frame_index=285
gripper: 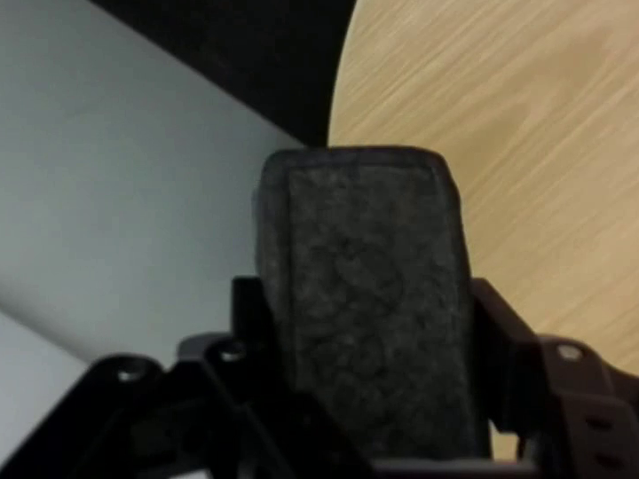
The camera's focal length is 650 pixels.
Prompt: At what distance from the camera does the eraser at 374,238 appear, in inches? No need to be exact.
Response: about 6 inches

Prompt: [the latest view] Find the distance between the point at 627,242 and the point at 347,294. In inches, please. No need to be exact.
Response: about 16 inches

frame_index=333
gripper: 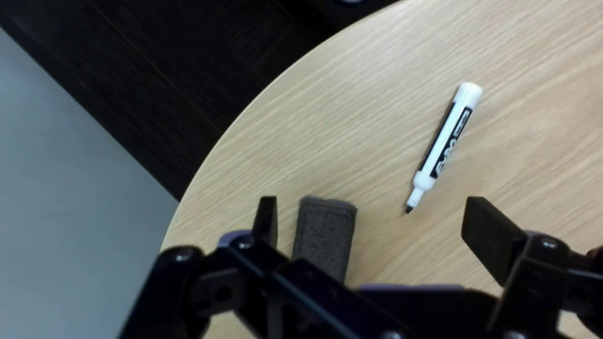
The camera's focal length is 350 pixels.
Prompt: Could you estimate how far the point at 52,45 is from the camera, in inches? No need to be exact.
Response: about 42 inches

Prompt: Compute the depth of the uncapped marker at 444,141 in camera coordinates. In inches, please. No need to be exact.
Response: about 11 inches

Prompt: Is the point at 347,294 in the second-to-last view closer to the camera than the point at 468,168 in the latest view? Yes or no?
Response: yes

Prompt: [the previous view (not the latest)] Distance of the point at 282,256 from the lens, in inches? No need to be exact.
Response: about 6 inches

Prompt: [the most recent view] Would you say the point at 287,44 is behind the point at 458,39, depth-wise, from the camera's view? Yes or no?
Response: yes

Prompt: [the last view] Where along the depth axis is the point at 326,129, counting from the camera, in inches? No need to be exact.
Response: about 12 inches

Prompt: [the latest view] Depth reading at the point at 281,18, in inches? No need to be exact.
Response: about 40 inches

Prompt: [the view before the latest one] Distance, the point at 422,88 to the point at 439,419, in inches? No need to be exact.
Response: about 14 inches

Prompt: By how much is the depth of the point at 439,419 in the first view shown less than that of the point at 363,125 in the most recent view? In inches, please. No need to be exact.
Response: 6 inches

